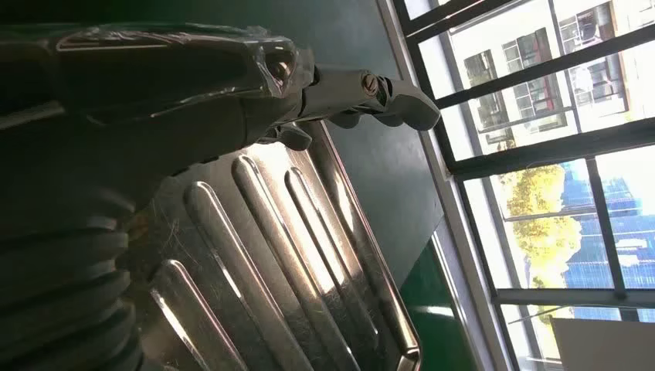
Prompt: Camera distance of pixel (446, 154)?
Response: 6.8 feet.

